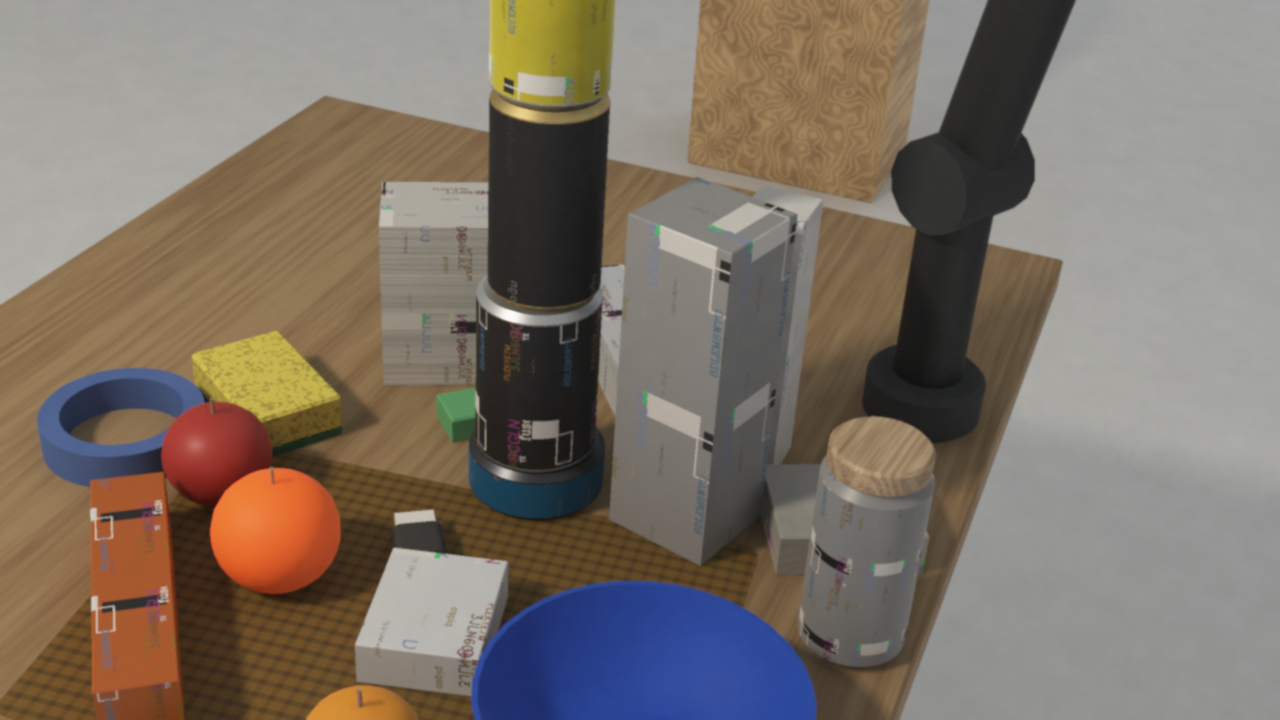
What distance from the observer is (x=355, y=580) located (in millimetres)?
923

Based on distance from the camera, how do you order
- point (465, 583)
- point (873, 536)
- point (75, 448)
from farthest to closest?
point (75, 448)
point (465, 583)
point (873, 536)

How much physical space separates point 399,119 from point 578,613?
29.60 inches

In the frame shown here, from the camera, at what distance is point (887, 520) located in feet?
2.705

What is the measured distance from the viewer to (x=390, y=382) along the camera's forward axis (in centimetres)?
109.7

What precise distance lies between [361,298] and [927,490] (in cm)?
52.4

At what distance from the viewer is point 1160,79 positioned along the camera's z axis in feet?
11.113

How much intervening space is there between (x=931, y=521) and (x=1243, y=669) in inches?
38.86

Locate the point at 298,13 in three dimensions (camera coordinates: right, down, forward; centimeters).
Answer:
(-73.1, -74.2, 341.7)

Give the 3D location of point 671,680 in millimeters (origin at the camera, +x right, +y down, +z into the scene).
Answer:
(17, 171, 850)

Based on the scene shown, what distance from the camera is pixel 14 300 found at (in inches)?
45.89

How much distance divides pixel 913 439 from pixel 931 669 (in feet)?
3.306

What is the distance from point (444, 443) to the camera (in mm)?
1045

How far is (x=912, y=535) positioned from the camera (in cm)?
83.7

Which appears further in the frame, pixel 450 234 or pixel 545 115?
pixel 450 234

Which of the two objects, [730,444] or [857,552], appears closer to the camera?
[857,552]

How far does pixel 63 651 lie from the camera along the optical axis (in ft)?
2.818
